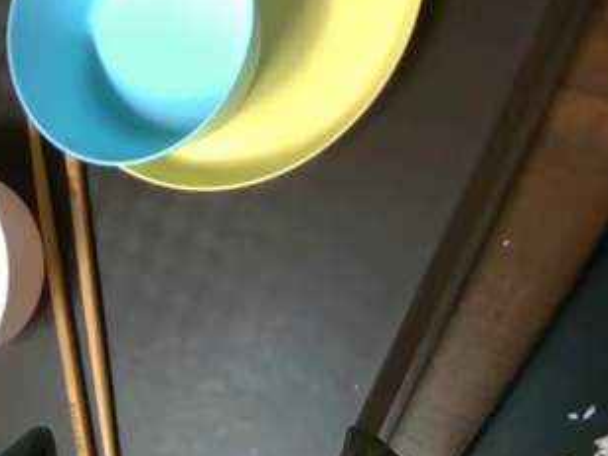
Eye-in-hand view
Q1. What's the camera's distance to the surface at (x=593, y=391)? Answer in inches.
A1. 10.6 in.

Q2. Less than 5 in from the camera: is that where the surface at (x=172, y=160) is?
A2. No.

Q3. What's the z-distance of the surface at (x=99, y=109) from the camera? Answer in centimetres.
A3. 30.7 cm.

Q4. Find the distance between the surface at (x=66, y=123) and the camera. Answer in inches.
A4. 11.3 in.

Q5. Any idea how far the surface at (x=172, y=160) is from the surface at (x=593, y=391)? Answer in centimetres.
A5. 20.3 cm.

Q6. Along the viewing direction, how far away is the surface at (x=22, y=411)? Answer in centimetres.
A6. 33.7 cm.

